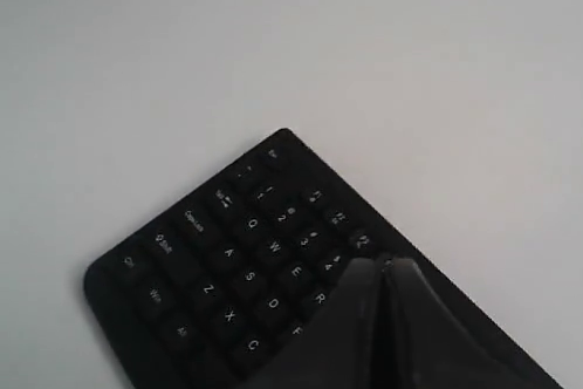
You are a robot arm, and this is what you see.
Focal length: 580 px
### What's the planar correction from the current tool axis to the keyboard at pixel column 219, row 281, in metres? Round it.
It's 0.08 metres left and 0.08 metres down in the gripper's frame.

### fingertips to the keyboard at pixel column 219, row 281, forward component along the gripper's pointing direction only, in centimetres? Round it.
Around 16 centimetres to go.

